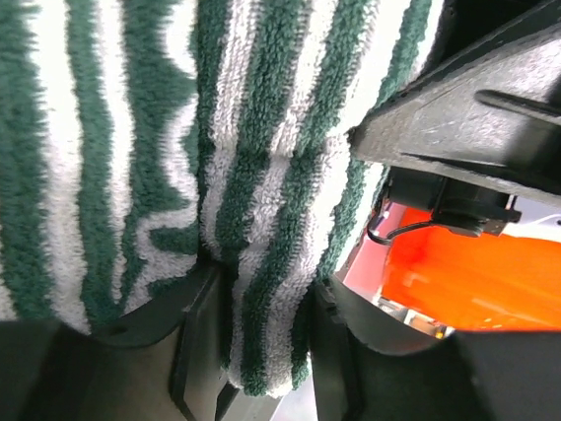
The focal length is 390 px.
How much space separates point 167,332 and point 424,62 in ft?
0.315

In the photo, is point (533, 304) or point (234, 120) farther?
point (533, 304)

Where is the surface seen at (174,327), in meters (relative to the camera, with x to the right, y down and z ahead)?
(-0.021, 0.024, 0.076)

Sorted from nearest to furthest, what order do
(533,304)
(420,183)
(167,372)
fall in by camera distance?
(167,372) → (420,183) → (533,304)

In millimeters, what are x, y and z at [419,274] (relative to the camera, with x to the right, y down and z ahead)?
(265, 122, 737)

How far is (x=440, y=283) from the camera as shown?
2.343 feet

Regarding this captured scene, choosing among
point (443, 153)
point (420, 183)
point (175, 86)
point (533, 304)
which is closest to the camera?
point (175, 86)

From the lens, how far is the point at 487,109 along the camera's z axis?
112 millimetres

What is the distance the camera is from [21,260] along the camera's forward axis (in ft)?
0.308

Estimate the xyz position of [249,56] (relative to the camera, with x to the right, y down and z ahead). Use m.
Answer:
(-0.007, -0.037, 0.092)

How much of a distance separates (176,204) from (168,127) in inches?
0.88

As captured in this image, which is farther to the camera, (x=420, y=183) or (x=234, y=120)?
(x=420, y=183)

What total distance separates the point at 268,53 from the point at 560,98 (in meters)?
0.091

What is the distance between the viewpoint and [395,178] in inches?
18.45

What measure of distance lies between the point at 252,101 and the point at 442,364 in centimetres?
7.5

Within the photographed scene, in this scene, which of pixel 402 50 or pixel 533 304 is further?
pixel 533 304

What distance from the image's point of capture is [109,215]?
10.3 centimetres

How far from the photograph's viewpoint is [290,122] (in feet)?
0.326

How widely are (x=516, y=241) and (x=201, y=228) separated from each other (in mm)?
713

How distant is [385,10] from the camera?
0.297 ft

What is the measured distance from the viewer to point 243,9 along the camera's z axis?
0.087 metres

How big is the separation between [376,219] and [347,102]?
1.321ft

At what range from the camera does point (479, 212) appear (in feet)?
1.359
